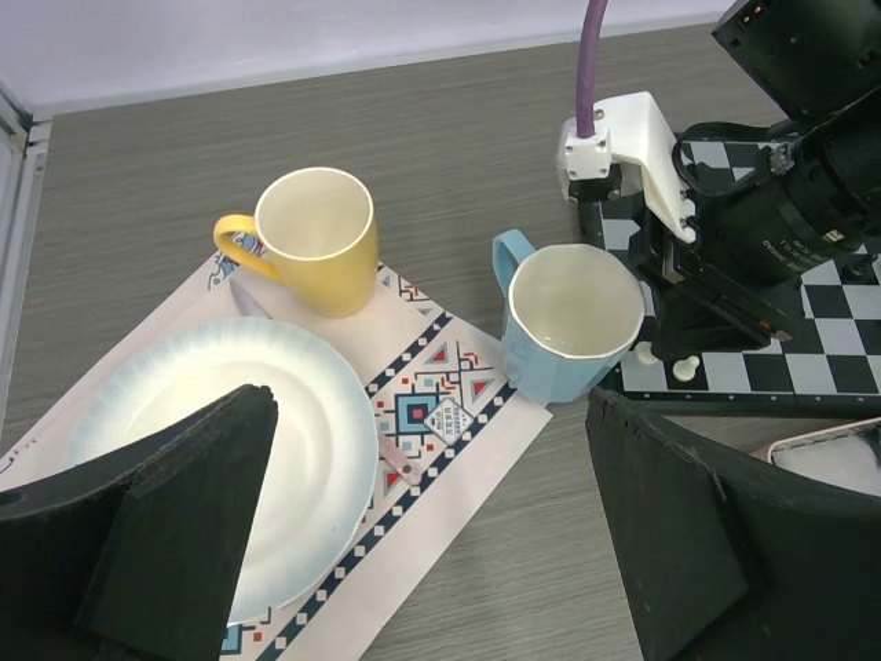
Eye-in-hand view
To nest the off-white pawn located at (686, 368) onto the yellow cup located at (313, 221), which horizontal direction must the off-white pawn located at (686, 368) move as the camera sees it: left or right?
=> left
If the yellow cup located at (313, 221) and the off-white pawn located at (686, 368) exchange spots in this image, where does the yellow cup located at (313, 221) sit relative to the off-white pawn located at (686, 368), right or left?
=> right
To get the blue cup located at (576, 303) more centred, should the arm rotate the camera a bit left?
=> no
